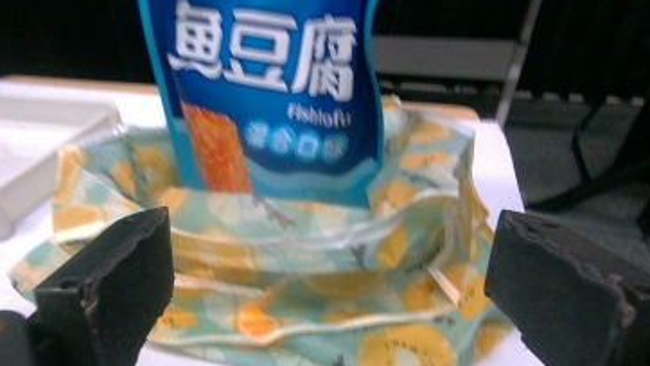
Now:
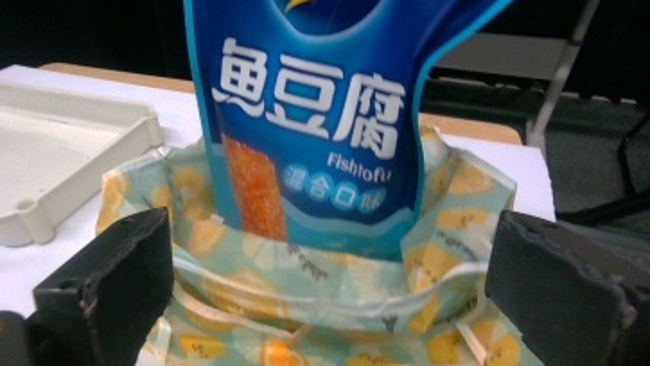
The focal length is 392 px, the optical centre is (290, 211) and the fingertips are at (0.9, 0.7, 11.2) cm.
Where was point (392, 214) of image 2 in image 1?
[356, 164]
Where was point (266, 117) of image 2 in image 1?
[224, 76]
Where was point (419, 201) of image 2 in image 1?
[381, 148]
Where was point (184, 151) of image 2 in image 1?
[145, 130]
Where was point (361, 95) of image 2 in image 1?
[315, 41]
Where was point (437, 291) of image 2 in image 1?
[403, 218]
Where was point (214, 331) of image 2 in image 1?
[184, 300]
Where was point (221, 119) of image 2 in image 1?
[181, 89]
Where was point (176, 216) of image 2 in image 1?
[142, 195]
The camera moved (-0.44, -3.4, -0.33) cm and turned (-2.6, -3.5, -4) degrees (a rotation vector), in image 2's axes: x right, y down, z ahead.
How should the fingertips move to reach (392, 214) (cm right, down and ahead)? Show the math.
In image 1: (356, 164)
Lens distortion: small
Without the rotation = (356, 164) rotated by (2.6, 3.5, 4) degrees = (385, 151)
Disparity in y = 151 - 214 = -63 px
Pixels from centre = 151 - 211 = -60 px
Depth = (focal length * move down - pixels from centre * move ahead) / disparity = (392 * (-3.4) - (-60) * (-0.33)) / (-63) = (-1332.8 - 19.8) / (-63) = -1352.6 / (-63) = 21.5 cm
Right of the camera = (x - centre x) * depth / focal length = (392 - 290) * 21.5 / 392 = 5.6 cm
Down from the camera = (y - centre y) * depth / focal length = (214 - 211) * 21.5 / 392 = 0.2 cm
From the fingertips = (right, down, depth) - fingertips = (5.6, 0.2, 21.5) - (0.9, 0.7, 11.2) = (4.7, -0.5, 10.3) cm
Between the fingers? no
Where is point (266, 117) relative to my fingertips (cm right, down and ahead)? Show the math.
In image 1: (224, 76)
Lens distortion: small
Without the rotation = (224, 76) rotated by (2.6, 3.5, 4) degrees = (258, 53)
Disparity in y = 53 - 117 = -64 px
Pixels from centre = 53 - 211 = -158 px
Depth = (focal length * move down - pixels from centre * move ahead) / disparity = (392 * (-3.4) - (-158) * (-0.33)) / (-64) = (-1332.8 - 52.14) / (-64) = -1384.94 / (-64) = 21.6 cm
Right of the camera = (x - centre x) * depth / focal length = (266 - 290) * 21.6 / 392 = -1.3 cm
Down from the camera = (y - centre y) * depth / focal length = (117 - 211) * 21.6 / 392 = -5.2 cm
From the fingertips = (right, down, depth) - fingertips = (-1.3, -5.2, 21.6) - (0.9, 0.7, 11.2) = (-2.2, -5.9, 10.4) cm
Between the fingers? no
